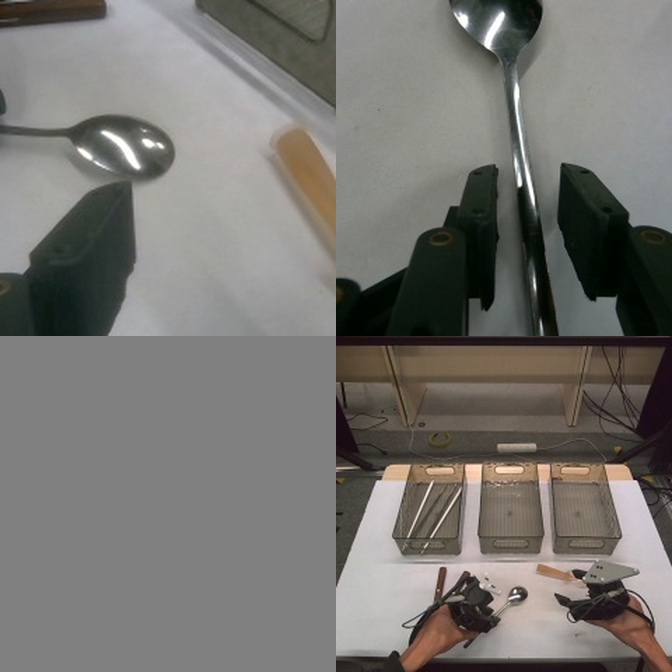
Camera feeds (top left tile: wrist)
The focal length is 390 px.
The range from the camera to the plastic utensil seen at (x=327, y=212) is 16.6 centimeters.
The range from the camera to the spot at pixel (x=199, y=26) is 27.2 centimeters.
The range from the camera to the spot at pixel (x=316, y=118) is 21.5 centimeters.
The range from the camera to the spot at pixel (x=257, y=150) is 20.4 centimeters.
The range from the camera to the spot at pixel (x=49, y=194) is 19.6 centimeters.
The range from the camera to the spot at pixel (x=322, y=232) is 17.2 centimeters.
